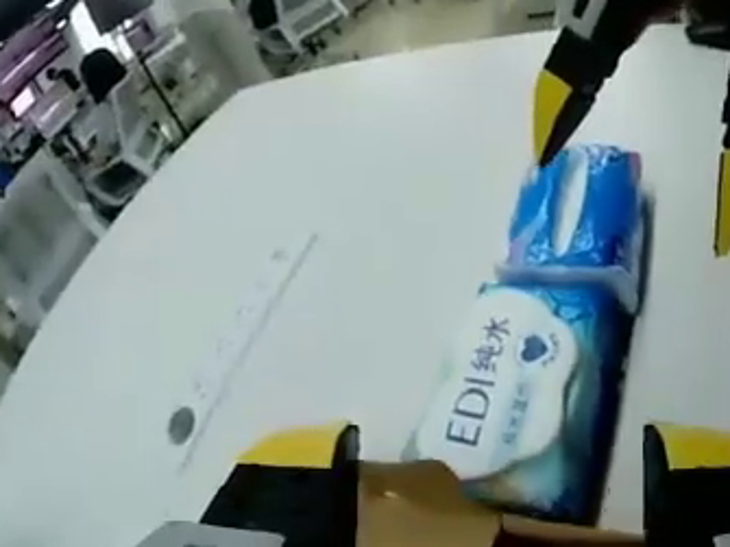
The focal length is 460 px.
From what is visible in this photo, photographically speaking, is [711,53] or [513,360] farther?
[711,53]

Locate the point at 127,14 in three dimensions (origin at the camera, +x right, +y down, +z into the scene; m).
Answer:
(-1.983, -1.848, 2.818)

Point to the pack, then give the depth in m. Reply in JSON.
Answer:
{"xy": [545, 349], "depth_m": 0.219}

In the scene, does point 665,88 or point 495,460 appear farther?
point 665,88

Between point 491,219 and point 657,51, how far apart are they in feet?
1.156

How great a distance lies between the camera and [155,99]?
3.187 m

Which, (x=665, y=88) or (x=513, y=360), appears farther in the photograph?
(x=665, y=88)

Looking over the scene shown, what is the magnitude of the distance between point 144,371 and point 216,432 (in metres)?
0.166

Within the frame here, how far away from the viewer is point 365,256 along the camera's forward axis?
44.0 cm

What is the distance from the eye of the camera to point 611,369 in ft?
0.783

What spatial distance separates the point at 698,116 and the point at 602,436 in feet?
1.137

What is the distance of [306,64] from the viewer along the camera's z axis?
10.718 ft

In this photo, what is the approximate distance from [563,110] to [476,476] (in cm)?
17.6

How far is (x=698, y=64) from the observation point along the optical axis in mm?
405

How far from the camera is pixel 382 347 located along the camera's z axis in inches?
14.15

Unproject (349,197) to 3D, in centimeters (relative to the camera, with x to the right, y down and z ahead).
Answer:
(-1.8, -8.5, 51.9)

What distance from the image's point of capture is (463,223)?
0.409 metres

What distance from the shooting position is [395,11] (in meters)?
3.772
